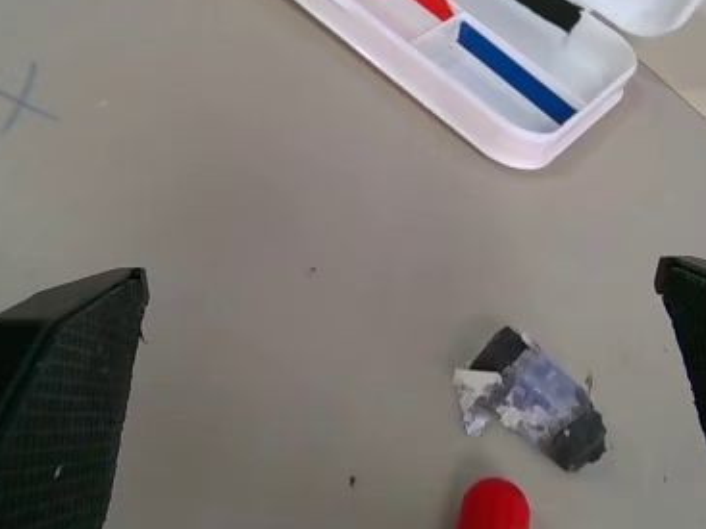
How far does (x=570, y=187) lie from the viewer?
0.275 meters

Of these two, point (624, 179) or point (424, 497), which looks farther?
point (624, 179)

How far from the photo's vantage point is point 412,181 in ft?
0.852

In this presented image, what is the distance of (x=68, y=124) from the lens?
0.783 ft

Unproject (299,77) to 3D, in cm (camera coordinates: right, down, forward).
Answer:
(-2.0, -6.9, 27.6)

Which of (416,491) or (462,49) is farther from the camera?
(462,49)

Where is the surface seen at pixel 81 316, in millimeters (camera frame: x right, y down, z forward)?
(-29, 5, 80)

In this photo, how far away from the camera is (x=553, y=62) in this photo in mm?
307

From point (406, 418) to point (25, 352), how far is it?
0.499 ft

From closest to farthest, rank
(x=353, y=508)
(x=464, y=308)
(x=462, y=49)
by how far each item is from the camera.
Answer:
(x=353, y=508) < (x=464, y=308) < (x=462, y=49)

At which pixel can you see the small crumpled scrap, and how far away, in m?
(535,403), 0.215 m

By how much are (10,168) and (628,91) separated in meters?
0.241

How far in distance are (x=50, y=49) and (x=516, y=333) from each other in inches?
7.13

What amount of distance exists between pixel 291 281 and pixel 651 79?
7.67 inches

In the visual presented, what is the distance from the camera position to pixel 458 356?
225 millimetres

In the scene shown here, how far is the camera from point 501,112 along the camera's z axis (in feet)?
0.935

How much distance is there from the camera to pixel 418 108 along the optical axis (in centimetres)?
28.0

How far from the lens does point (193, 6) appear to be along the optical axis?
285 millimetres
